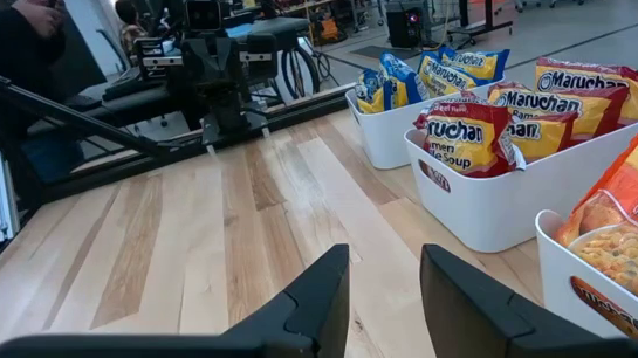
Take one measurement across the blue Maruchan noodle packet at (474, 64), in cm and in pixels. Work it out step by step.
Actual span ≈ 8.7 cm
Edges: (442, 63), (503, 65)
Span in the image = √((503 - 442)² + (65 - 63)²) = 61 px
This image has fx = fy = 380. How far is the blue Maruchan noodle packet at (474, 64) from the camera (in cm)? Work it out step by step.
Depth = focal length × actual span / span in the image = 380 × 8.7 / 61 = 54.2 cm
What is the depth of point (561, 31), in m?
3.76
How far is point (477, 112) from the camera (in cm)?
28.8
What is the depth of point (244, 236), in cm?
44.0
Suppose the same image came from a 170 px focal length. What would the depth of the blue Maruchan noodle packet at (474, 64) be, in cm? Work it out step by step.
Depth = focal length × actual span / span in the image = 170 × 8.7 / 61 = 24.2 cm
